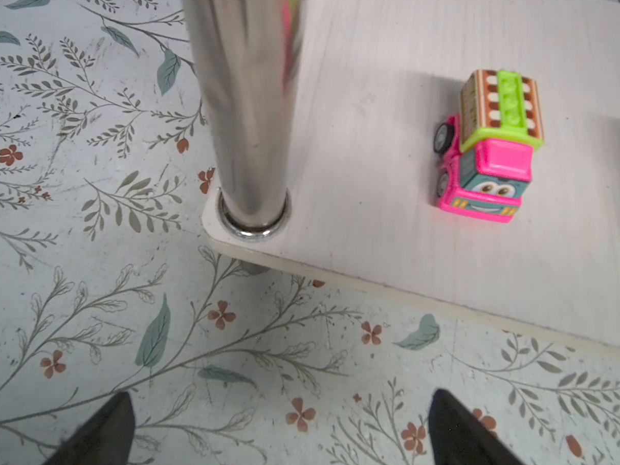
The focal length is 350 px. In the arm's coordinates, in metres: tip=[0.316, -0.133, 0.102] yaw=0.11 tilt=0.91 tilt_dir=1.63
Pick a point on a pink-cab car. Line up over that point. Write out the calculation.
Pink-cab car: at (486, 140)
Spot straight below the gripper: (266, 402)
Error right in the picture ≈ 0.078 m
Error up in the picture ≈ 0.083 m
Picture right, in the arm's axes = (cos(yaw), sin(yaw)) = (cos(0.11), sin(0.11)) = (0.994, 0.110)
Picture up, in the arm's axes = (-sin(yaw), cos(yaw)) = (-0.110, 0.994)
Move = error right × picture right + error up × picture up = 0.078 × (0.994, 0.110) + 0.083 × (-0.110, 0.994) = (0.068, 0.091) m
New position = tip + move = (0.316, -0.133) + (0.068, 0.091) = (0.384, -0.042) m
Length of the move = √(0.068² + 0.091²) = 0.114 m
Lined up before moving (within 0.02 m)? 0.114 ≥ 0.02, so no
